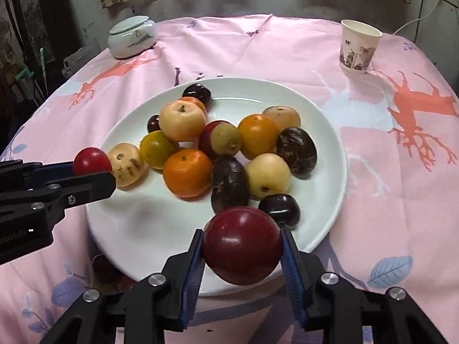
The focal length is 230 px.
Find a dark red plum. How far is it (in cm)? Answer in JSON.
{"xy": [242, 246], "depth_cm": 10.2}
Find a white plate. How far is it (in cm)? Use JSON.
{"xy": [327, 142], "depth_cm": 21.3}
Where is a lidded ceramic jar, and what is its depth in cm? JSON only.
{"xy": [132, 37], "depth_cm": 43.1}
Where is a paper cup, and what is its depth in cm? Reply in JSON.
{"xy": [359, 47], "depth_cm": 29.4}
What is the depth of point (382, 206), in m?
0.19
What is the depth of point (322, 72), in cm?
33.8
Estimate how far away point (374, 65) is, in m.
0.35
